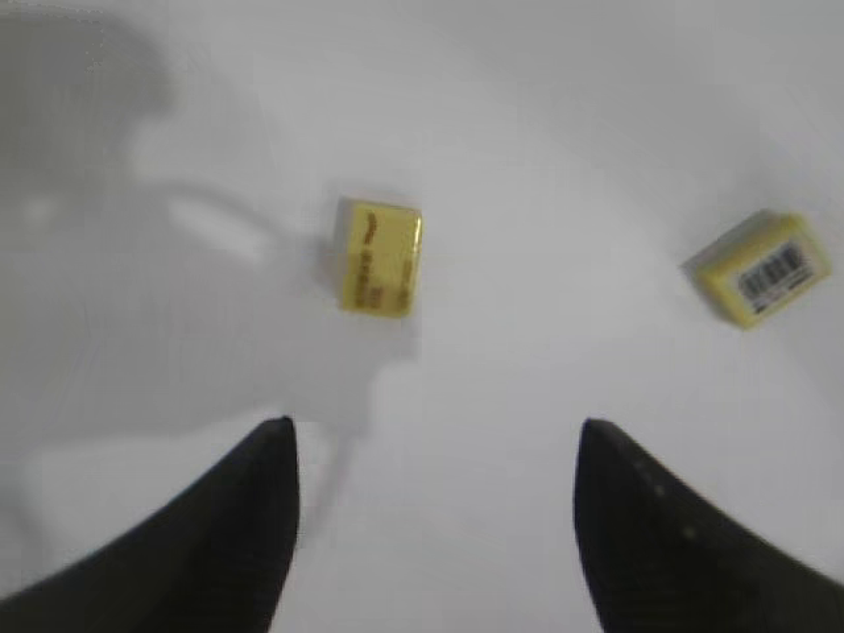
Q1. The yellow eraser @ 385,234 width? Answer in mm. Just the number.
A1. 20

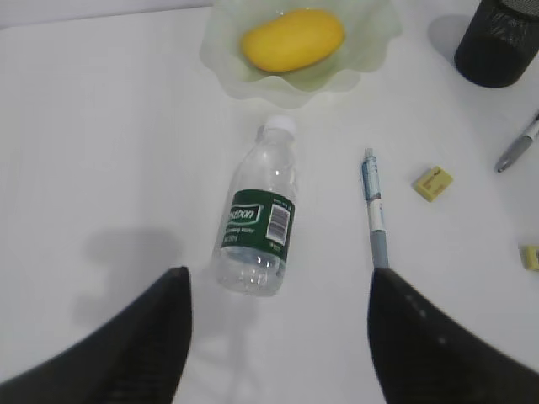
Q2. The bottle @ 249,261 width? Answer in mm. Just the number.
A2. 55

